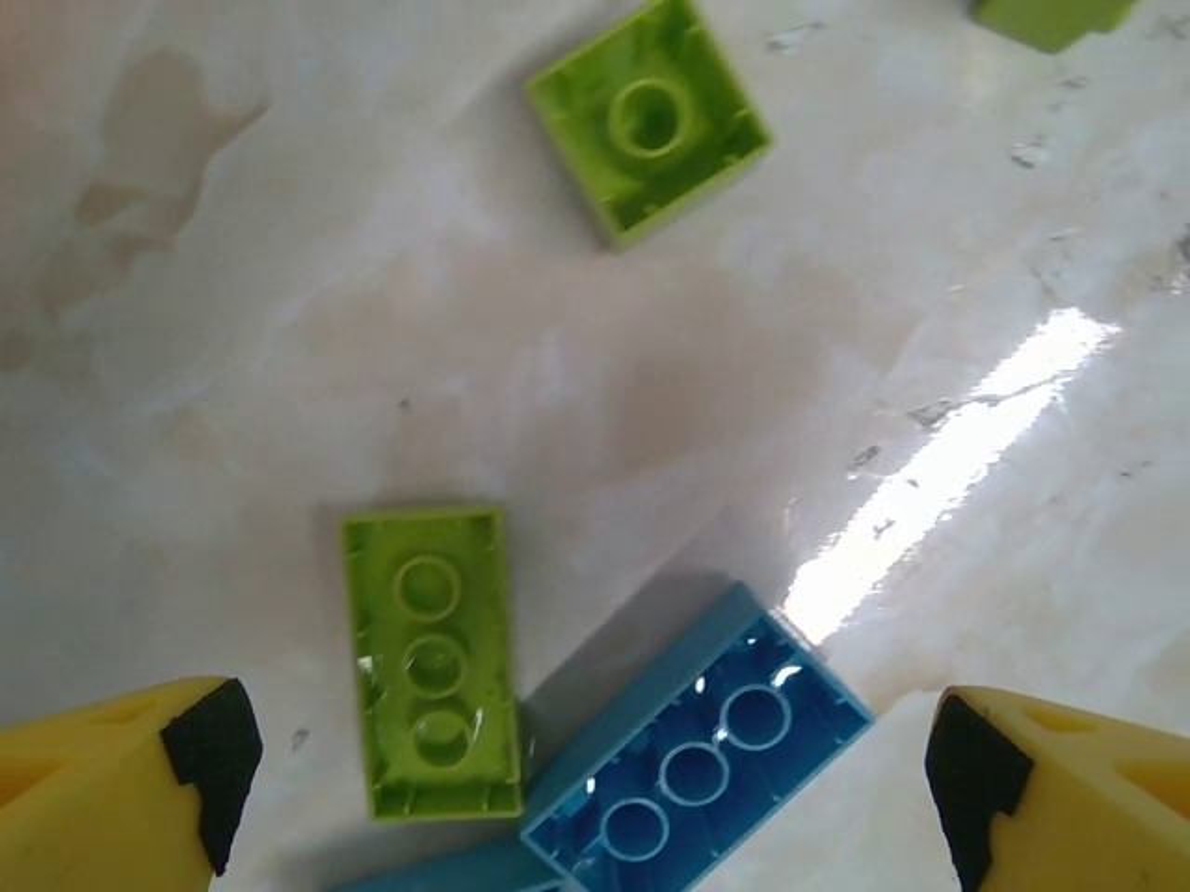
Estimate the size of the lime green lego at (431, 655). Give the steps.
Real size ≈ 6.4 cm
Opposite edges: (422, 509), (442, 819)
Size in the image = √((442 − 422)² + (819 − 509)²) = 311 px
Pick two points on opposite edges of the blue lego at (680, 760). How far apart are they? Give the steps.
Real size ≈ 3.5 cm
Opposite edges: (619, 696), (751, 833)
Size in the image = √((751 − 619)² + (833 − 696)²) = 190 px
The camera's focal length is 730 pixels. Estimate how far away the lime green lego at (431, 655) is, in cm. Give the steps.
Depth = focal length × real size / size in the image = 730 × 6.4 / 311 = 15.0 cm
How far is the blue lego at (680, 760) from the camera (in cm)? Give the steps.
Depth = focal length × real size / size in the image = 730 × 3.5 / 190 = 13.4 cm
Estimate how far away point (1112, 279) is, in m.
0.15
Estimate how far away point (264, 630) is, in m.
0.16
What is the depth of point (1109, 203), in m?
0.15
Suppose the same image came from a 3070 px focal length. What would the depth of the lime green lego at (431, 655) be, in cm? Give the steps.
Depth = focal length × real size / size in the image = 3070 × 6.4 / 311 = 63.2 cm
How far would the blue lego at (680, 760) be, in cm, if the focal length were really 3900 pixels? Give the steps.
Depth = focal length × real size / size in the image = 3900 × 3.5 / 190 = 71.8 cm
